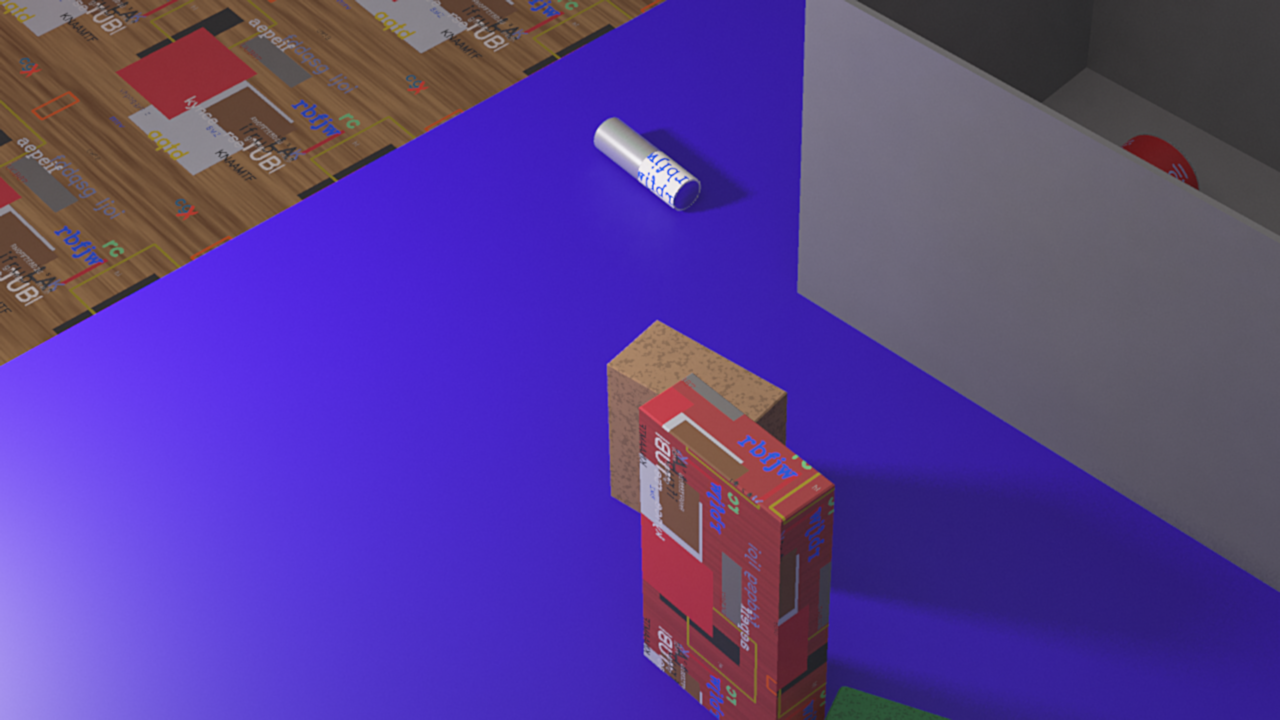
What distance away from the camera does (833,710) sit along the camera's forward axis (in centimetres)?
149.5

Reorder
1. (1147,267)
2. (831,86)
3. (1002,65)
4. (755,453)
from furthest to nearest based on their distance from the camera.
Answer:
(1002,65) → (831,86) → (1147,267) → (755,453)

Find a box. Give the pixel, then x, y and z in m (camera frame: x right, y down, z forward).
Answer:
(733, 558), at (0.043, 0.091, 1.441)

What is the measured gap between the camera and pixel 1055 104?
184.7cm

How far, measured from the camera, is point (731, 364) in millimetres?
1568

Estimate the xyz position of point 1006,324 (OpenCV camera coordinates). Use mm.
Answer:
(189, -18, 1627)

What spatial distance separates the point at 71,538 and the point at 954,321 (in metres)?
0.472

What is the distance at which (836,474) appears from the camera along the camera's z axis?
1.649m

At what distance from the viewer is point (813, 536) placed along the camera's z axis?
1.417 meters

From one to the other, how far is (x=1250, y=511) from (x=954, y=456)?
165 mm

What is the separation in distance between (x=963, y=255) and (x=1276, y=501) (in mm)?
204

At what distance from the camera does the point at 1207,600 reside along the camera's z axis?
62.44 inches

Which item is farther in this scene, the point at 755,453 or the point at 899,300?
the point at 899,300

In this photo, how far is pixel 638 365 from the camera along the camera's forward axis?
1.569 metres

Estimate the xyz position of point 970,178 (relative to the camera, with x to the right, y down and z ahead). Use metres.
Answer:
(0.166, -0.091, 1.582)

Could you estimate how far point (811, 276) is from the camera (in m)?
1.727

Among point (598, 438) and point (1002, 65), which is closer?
point (598, 438)

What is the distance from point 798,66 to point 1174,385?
0.408 meters
